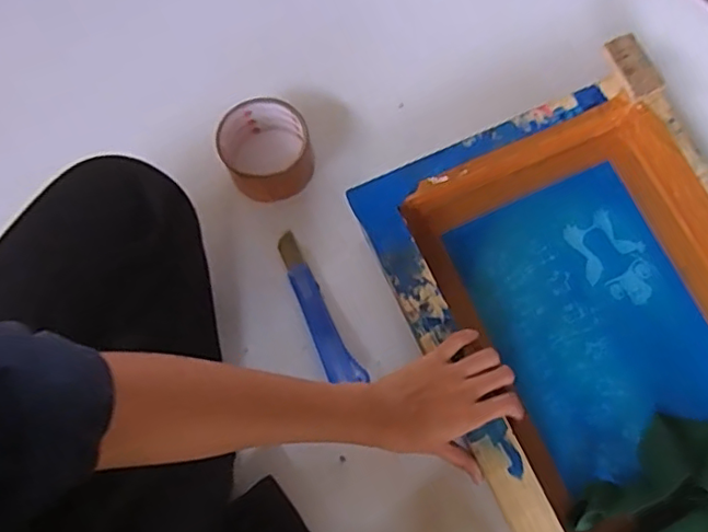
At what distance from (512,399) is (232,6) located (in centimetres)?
75.9

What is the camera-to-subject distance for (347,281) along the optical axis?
1.993ft

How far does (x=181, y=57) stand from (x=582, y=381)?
2.731 feet

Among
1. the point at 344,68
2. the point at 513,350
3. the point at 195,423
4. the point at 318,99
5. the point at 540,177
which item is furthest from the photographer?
the point at 344,68

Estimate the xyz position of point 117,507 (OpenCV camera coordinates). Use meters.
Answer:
(-0.158, 0.164, 0.445)

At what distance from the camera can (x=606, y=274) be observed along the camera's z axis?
57.5 cm

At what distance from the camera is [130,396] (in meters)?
0.358

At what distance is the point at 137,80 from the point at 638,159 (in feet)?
2.697

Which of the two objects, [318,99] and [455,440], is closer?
[455,440]

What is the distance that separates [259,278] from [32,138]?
67.6 cm

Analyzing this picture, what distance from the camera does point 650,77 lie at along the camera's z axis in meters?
0.584

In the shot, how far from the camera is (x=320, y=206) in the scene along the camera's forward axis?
0.628 m

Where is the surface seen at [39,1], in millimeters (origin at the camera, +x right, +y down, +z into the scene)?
(-435, -369, 970)

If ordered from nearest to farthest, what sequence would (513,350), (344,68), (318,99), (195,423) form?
(195,423) → (513,350) → (318,99) → (344,68)

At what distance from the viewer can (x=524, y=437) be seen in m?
0.522

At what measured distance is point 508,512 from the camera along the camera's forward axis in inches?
19.12

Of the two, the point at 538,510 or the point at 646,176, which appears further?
the point at 646,176

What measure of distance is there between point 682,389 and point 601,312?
0.325 ft

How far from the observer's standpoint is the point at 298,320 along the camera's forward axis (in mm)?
594

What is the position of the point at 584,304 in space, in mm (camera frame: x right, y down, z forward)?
(213, 36, 566)

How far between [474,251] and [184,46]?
0.686 m

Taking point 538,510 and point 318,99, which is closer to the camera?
point 538,510

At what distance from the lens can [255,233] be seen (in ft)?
2.037
